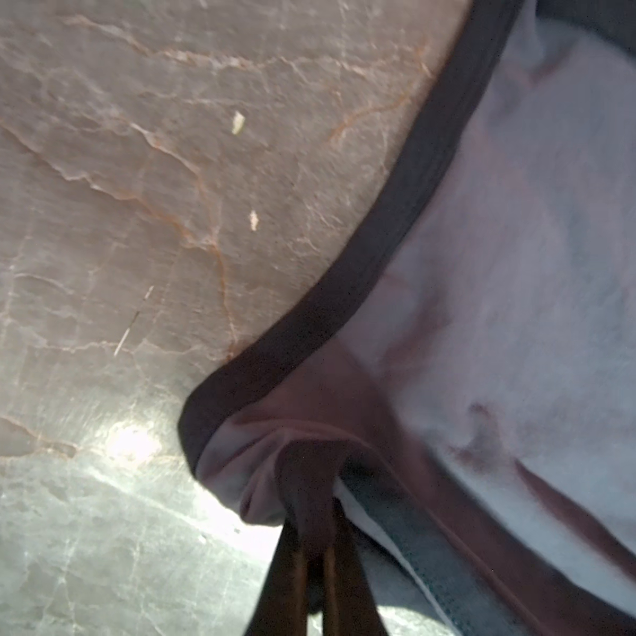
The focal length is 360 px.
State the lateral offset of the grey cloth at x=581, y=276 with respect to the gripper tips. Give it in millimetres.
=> Right by 95 millimetres
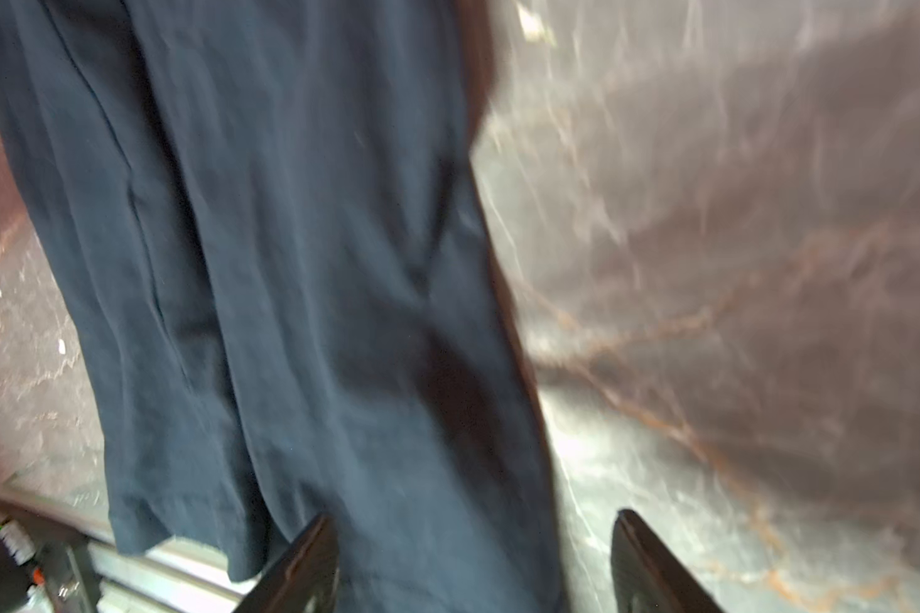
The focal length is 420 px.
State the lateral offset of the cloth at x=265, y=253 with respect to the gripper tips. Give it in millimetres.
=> Left by 72 millimetres
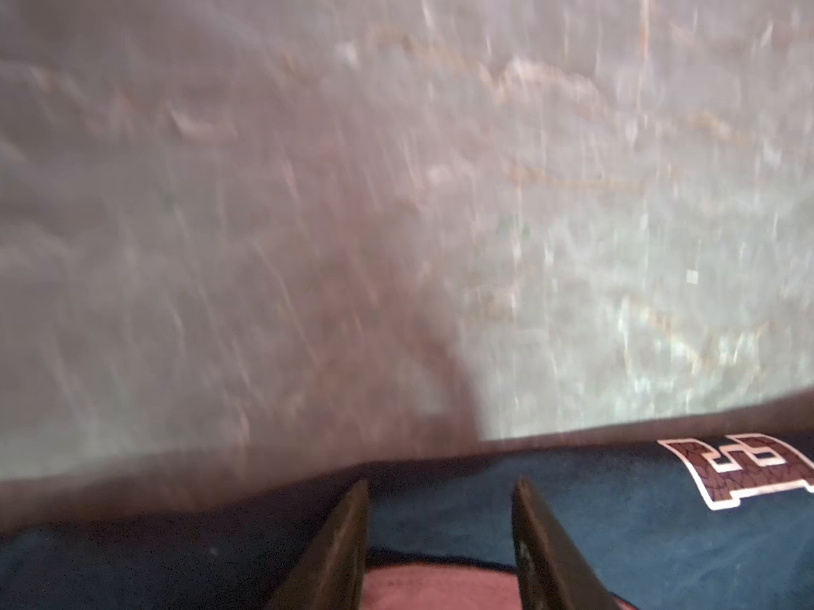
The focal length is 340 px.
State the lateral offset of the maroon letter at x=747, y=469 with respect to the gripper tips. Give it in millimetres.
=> Right by 118 millimetres
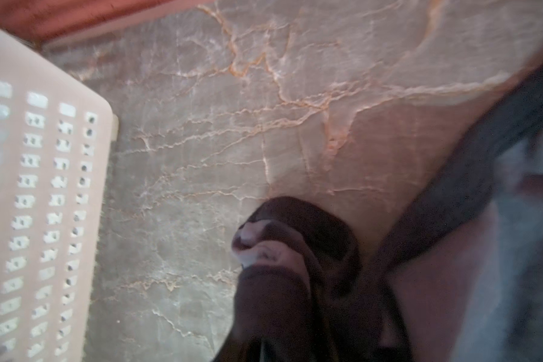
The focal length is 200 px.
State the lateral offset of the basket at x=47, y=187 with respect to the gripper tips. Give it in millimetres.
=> Left by 143 millimetres
